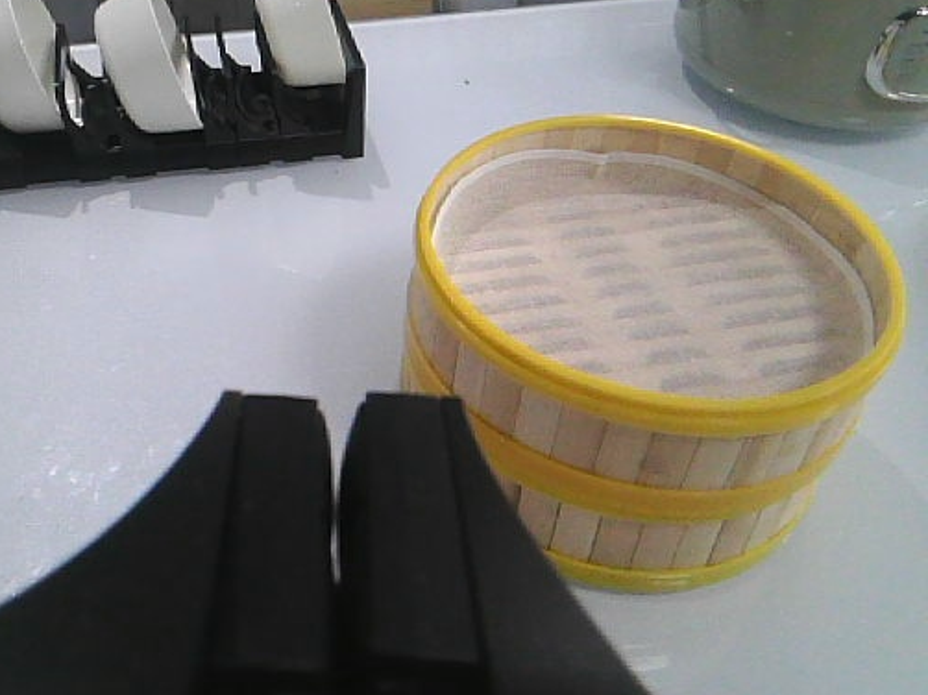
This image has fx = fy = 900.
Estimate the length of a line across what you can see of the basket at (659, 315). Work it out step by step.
Real size: about 20.5 cm
Edges: (417, 220), (832, 455)
Size in the image = sqrt((832 - 417)^2 + (455 - 220)^2) = 477 px
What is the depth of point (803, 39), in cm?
68.0
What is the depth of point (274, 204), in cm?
66.5
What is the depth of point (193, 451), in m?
0.096
